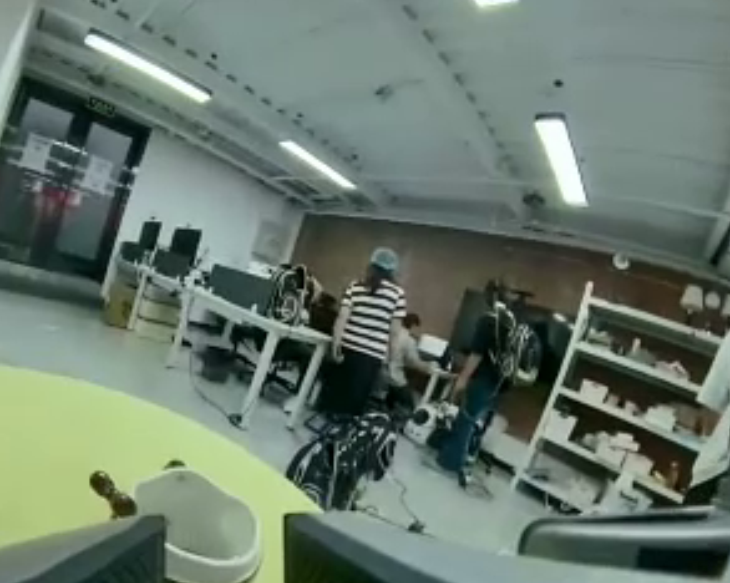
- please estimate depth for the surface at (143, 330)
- 3.386 m
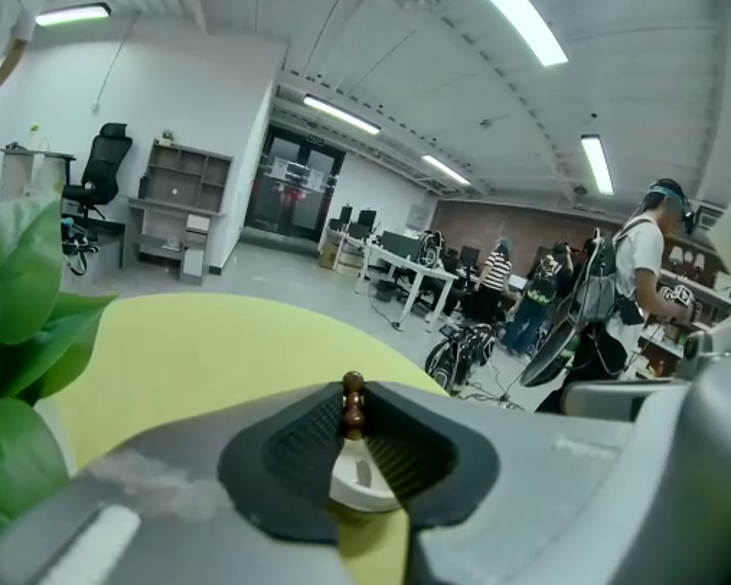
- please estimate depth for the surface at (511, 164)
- 2.884 m
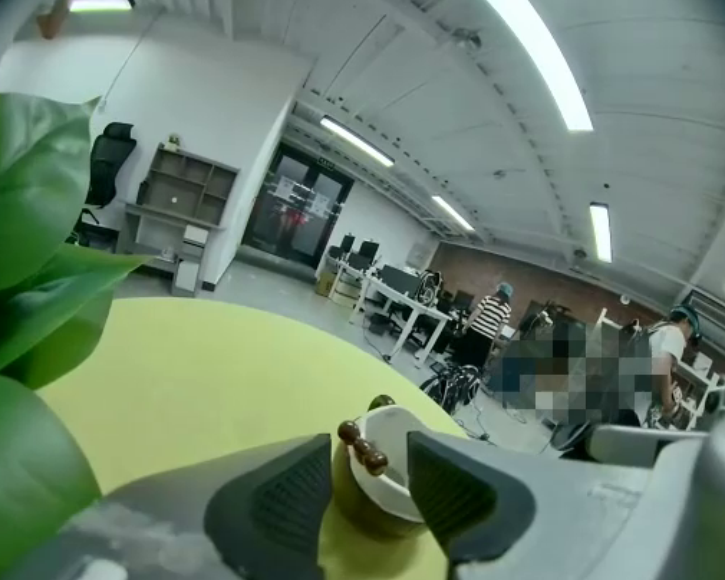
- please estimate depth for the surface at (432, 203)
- 4.265 m
